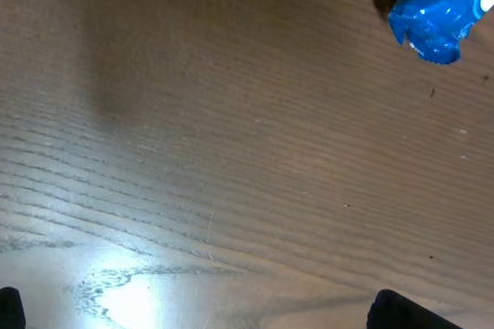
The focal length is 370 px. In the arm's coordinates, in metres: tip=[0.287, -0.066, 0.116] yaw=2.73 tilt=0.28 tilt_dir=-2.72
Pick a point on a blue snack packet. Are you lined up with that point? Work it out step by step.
Blue snack packet: pixel (441, 5)
Spot straight below the gripper: (152, 185)
Offset right in the image ≈ 0.140 m
Offset up in the image ≈ 0.097 m
Image right, in the arm's axes = (cos(yaw), sin(yaw)) = (cos(2.73), sin(2.73)) = (-0.916, 0.400)
Image up, in the arm's axes = (-sin(yaw), cos(yaw)) = (-0.400, -0.916)
Move = offset right × image right + offset up × image up = 0.140 × (-0.916, 0.400) + 0.097 × (-0.400, -0.916) = (-0.167, -0.033) m
Goal = tip + move = (0.287, -0.066) + (-0.167, -0.033) = (0.120, -0.099) m
Length of the move = √((-0.167)² + (-0.033)²) = 0.170 m
Lined up (within 0.02 m)? 0.170 ≥ 0.02, so no
